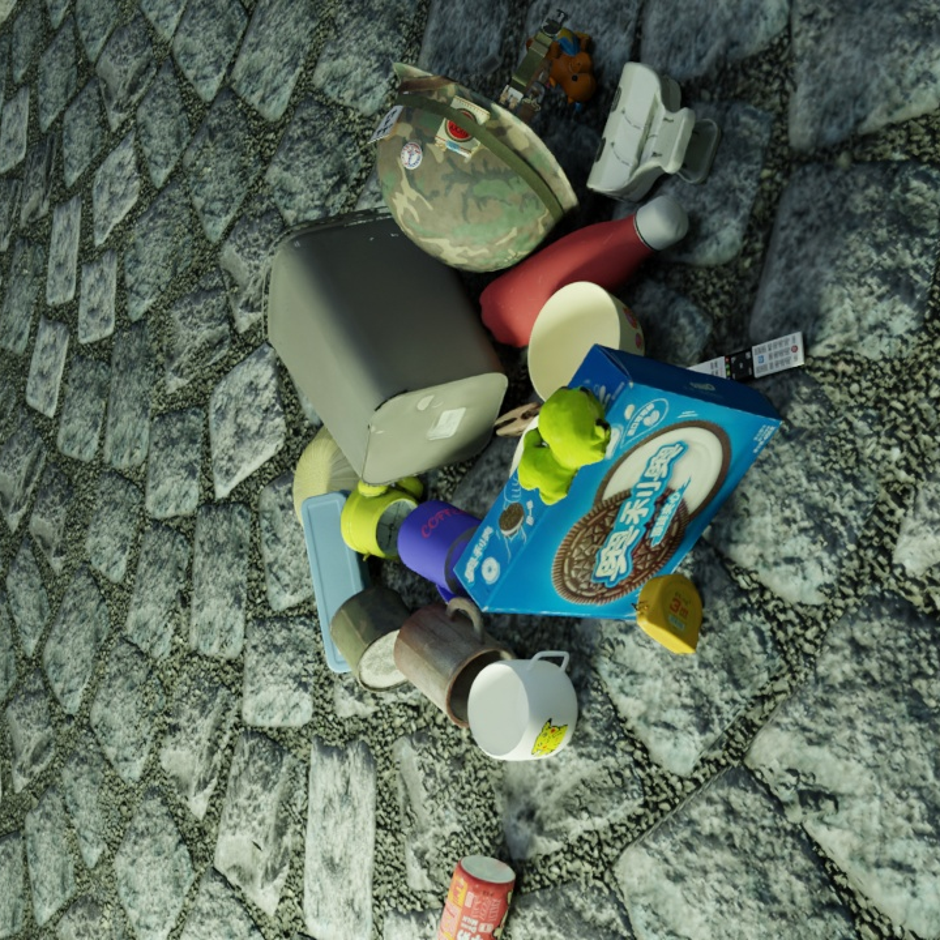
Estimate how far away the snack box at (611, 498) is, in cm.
100.0
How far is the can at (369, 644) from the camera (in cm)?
129.8
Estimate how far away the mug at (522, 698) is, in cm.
113.9
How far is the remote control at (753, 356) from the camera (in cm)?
103.7
